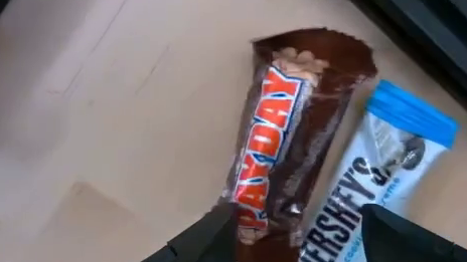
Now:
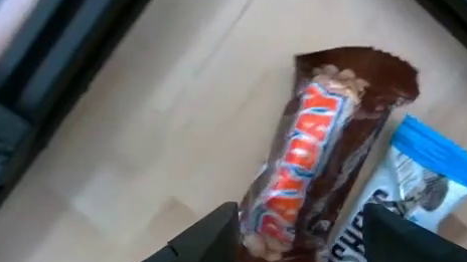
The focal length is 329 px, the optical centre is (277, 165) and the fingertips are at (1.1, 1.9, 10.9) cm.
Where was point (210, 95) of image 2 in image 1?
[112, 72]
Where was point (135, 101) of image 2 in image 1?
[27, 81]
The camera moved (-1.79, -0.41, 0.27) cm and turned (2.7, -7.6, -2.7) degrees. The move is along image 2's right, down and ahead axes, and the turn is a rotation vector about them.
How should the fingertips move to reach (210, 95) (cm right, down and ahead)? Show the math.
Same point in image 1: (112, 72)
Lens distortion: small
Corrected for the turn = (112, 72) rotated by (-2.7, 7.6, 2.7) degrees = (169, 87)
Disparity in x = 169 - 210 = -41 px
Pixels from centre = 169 - 277 = -108 px
Depth = (focal length * move right - pixels from centre * move ahead) / disparity = (329 * (-1.79) - (-108) * 0.27) / (-41) = (-588.91 - (-29.16)) / (-41) = -559.75 / (-41) = 13.7 cm
Right of the camera = (x - centre x) * depth / focal length = (210 - 277) * 13.7 / 329 = -2.8 cm
Down from the camera = (y - centre y) * depth / focal length = (95 - 165) * 13.7 / 329 = -2.9 cm
From the fingertips = (right, down, depth) - fingertips = (-2.8, -2.9, 13.7) - (1.1, 1.9, 10.9) = (-3.9, -4.8, 2.8) cm
Between the fingers? no
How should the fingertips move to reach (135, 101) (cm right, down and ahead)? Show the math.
Same point in image 1: (27, 81)
Lens distortion: small
Corrected for the turn = (27, 81) rotated by (-2.7, 7.6, 2.7) degrees = (95, 94)
Disparity in x = 95 - 135 = -40 px
Pixels from centre = 95 - 277 = -182 px
Depth = (focal length * move right - pixels from centre * move ahead) / disparity = (329 * (-1.79) - (-182) * 0.27) / (-40) = (-588.91 - (-49.14)) / (-40) = -539.77 / (-40) = 13.5 cm
Right of the camera = (x - centre x) * depth / focal length = (135 - 277) * 13.5 / 329 = -5.8 cm
Down from the camera = (y - centre y) * depth / focal length = (101 - 165) * 13.5 / 329 = -2.6 cm
From the fingertips = (right, down, depth) - fingertips = (-5.8, -2.6, 13.5) - (1.1, 1.9, 10.9) = (-6.9, -4.5, 2.6) cm
Between the fingers? no
